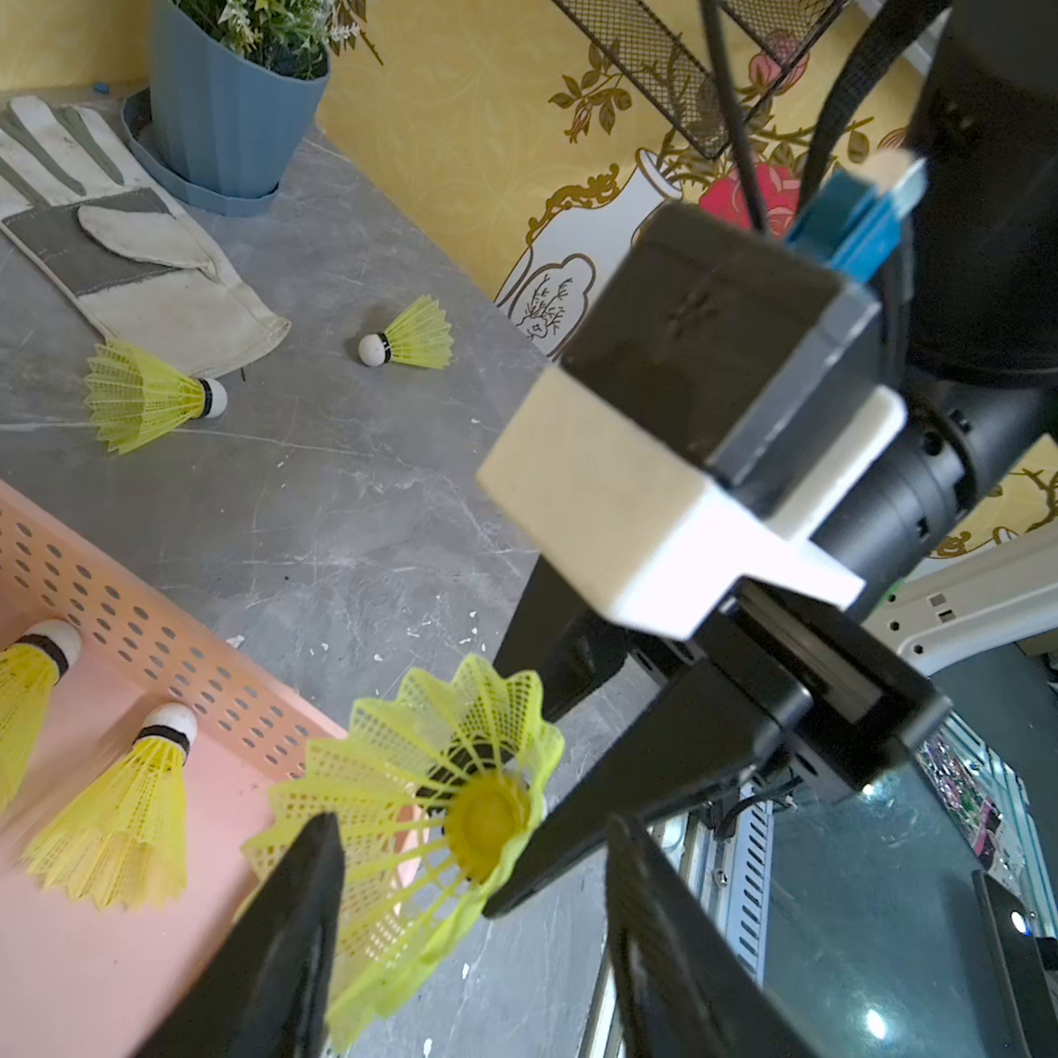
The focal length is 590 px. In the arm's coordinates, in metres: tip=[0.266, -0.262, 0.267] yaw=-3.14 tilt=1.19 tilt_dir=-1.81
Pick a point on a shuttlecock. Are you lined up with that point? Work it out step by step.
Shuttlecock: at (110, 850)
Going straight down, the gripper lands at: (176, 941)
Error right in the image: about -0.039 m
Error up in the image: about 0.030 m
Image right, in the arm's axes = (cos(yaw), sin(yaw)) = (cos(-3.14), sin(-3.14)) = (-1.000, -0.002)
Image up, in the arm's axes = (-sin(yaw), cos(yaw)) = (0.002, -1.000)
Move = error right * image right + error up * image up = -0.039 * (-1.000, -0.002) + 0.030 * (0.002, -1.000) = (0.039, -0.030) m
Goal = tip + move = (0.266, -0.262) + (0.039, -0.030) = (0.305, -0.292) m
Length of the move = sqrt(0.039^2 + (-0.030)^2) = 0.049 m
Lined up (within 0.02 m)? 0.049 >= 0.02, so no
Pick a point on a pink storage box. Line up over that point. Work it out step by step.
Pink storage box: at (4, 972)
Going straight down, the gripper lands at: (176, 941)
Error right in the image: about -0.063 m
Error up in the image: about -0.011 m
Image right, in the arm's axes = (cos(yaw), sin(yaw)) = (cos(-3.14), sin(-3.14)) = (-1.000, -0.002)
Image up, in the arm's axes = (-sin(yaw), cos(yaw)) = (0.002, -1.000)
Move = error right * image right + error up * image up = -0.063 * (-1.000, -0.002) + (-0.011) * (0.002, -1.000) = (0.063, 0.011) m
Goal = tip + move = (0.266, -0.262) + (0.063, 0.011) = (0.329, -0.251) m
Length of the move = sqrt(0.063^2 + 0.011^2) = 0.064 m
Lined up before moving (within 0.02 m)? 0.064 >= 0.02, so no
